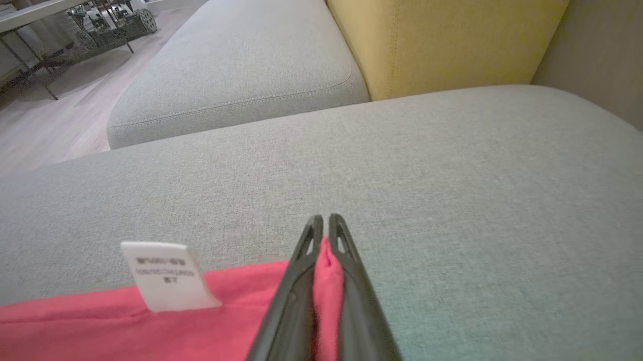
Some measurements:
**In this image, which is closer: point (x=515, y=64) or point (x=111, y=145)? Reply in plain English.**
Point (x=515, y=64) is closest.

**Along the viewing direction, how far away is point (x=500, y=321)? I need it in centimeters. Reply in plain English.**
14.8 centimetres.

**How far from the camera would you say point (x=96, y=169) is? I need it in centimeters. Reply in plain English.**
Depth: 31.3 centimetres.

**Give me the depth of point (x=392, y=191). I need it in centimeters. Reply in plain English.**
About 21.7 centimetres.

